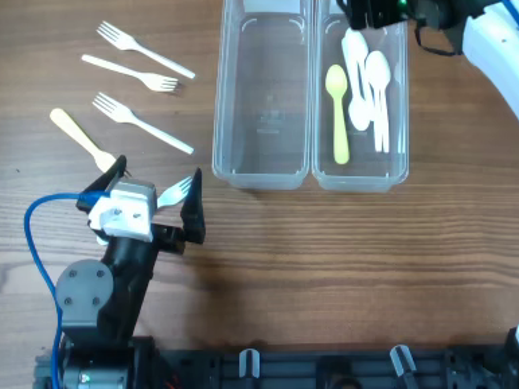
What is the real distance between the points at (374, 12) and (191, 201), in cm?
31.0
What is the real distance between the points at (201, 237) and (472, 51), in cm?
37.9
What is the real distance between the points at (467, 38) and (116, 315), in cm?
44.7
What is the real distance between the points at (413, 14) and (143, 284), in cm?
43.4
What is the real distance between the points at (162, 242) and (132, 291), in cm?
6.5
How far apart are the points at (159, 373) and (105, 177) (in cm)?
24.0
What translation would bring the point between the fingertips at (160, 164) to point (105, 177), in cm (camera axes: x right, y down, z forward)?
-5.8, 1.4, -3.1
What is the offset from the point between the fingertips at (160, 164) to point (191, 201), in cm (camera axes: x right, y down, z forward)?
4.8, 4.1, -4.9
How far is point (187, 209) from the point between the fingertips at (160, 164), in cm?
8.9
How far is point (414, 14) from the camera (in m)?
0.705
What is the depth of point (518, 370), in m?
0.697
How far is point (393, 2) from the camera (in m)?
0.727
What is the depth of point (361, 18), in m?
0.758
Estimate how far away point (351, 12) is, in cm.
75.0
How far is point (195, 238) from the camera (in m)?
0.744
